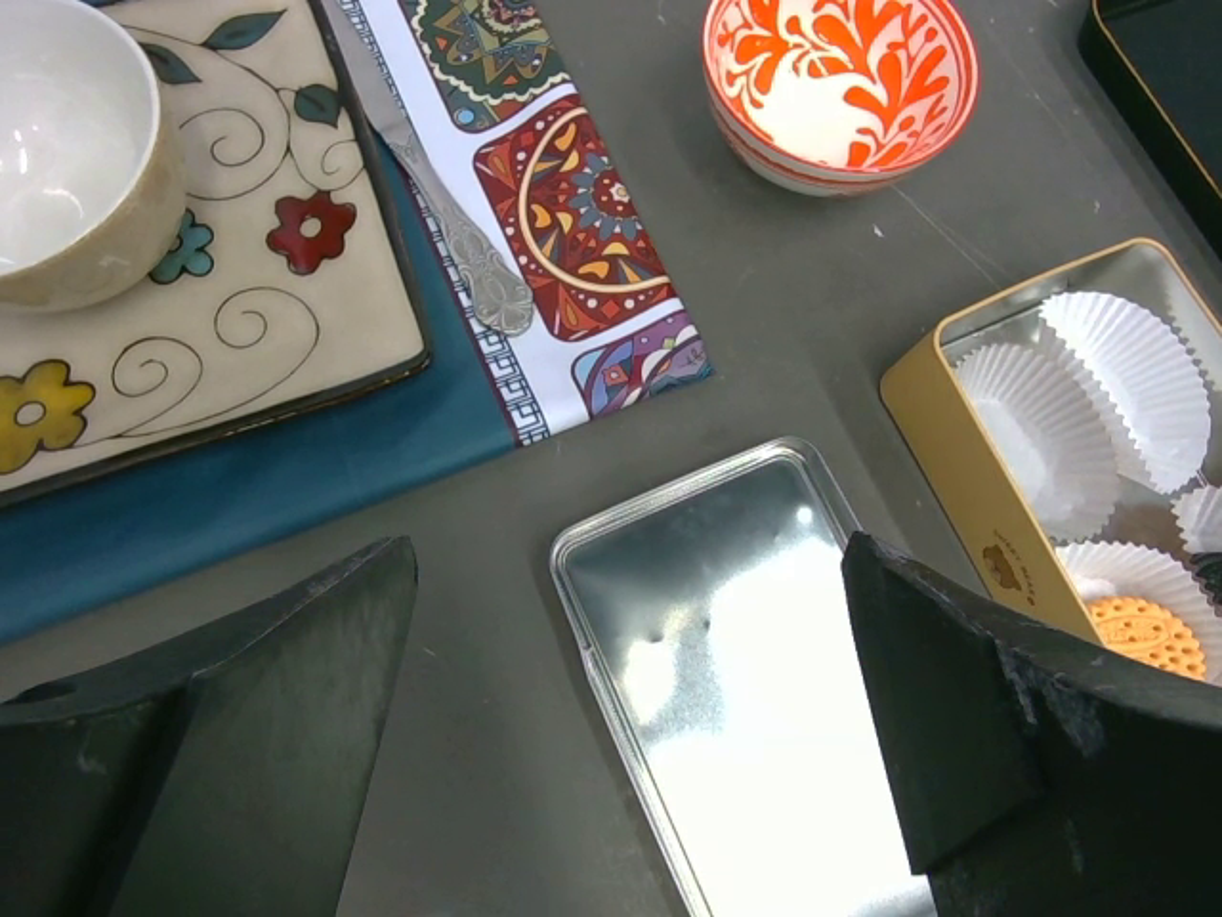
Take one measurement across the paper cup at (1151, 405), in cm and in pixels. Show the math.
True size ≈ 8.5 cm
Edge pixels: (1094, 293), (1189, 478)
Apparent size = √((1189 − 1094)² + (478 − 293)²) = 208 px
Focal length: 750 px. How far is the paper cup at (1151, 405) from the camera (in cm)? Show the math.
Distance = focal length × true size / apparent size = 750 × 8.5 / 208 = 30.6 cm
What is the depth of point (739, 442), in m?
0.31
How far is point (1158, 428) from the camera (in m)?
0.31
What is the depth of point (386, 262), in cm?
30.3
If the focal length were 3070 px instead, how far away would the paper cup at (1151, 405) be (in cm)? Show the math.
Distance = focal length × true size / apparent size = 3070 × 8.5 / 208 = 125.5 cm
